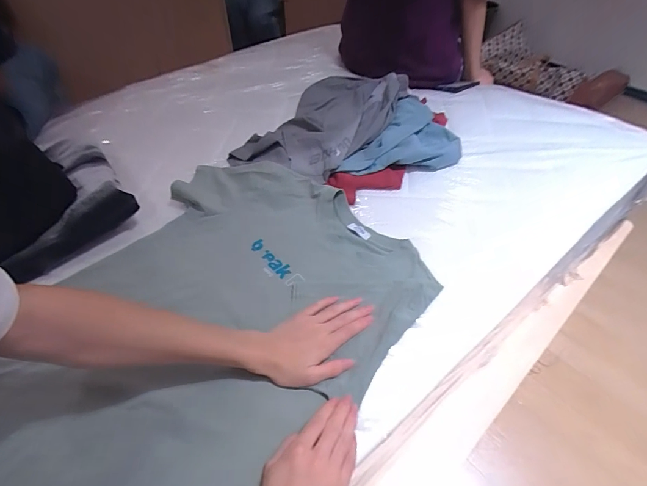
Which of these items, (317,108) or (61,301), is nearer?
(61,301)

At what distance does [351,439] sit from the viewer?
406 mm

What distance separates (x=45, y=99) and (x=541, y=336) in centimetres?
132.7

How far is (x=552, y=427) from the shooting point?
2.832 ft

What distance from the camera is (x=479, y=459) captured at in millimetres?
820

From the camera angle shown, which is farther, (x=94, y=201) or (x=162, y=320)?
(x=94, y=201)

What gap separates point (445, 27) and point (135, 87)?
789mm

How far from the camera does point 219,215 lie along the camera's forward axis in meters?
0.628

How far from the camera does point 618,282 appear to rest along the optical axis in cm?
101.3

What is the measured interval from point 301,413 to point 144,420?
18.0cm

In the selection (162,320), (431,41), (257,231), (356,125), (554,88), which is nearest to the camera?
(162,320)

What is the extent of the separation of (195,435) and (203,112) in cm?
78.5

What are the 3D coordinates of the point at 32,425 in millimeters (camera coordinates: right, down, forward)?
(-338, 211, 413)

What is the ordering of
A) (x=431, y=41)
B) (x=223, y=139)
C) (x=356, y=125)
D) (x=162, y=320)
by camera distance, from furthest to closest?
(x=223, y=139), (x=431, y=41), (x=356, y=125), (x=162, y=320)

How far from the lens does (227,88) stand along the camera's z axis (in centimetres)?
93.3

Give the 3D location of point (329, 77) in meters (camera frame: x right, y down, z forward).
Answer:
(0.017, -0.430, 0.924)

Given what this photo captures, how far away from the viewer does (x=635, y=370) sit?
93.2 cm

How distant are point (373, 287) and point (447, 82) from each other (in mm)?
685

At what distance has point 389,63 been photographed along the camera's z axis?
99.2 cm

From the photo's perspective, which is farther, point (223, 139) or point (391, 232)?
point (223, 139)

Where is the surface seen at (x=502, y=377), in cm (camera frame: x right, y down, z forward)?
(35.1, 26.3, 69.8)

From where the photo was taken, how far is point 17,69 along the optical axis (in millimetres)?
797

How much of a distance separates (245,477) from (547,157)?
75.9cm
